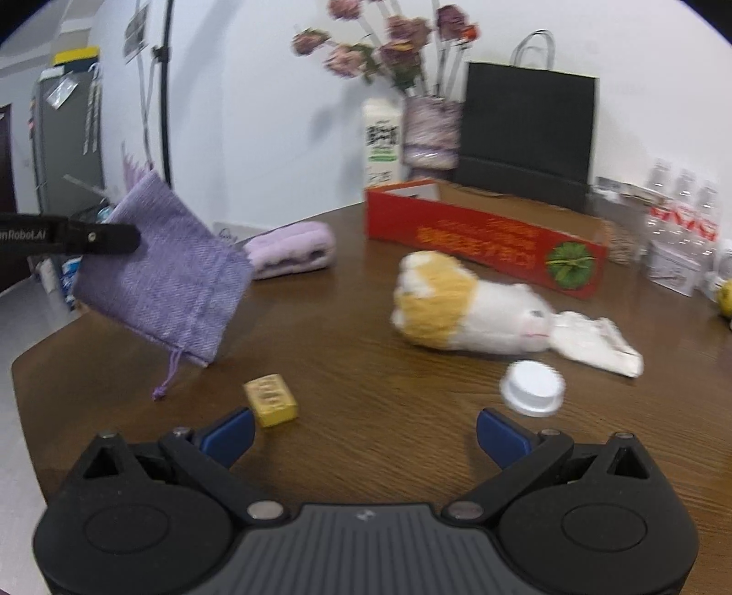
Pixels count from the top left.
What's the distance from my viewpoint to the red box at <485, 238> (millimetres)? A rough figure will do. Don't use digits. Three hundred seventy-nine millimetres.
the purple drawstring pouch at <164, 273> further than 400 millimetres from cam No.
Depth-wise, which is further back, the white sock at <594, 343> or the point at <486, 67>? The point at <486, 67>.
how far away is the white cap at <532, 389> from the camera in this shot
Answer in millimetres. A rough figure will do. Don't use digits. One hundred eighty-nine millimetres.
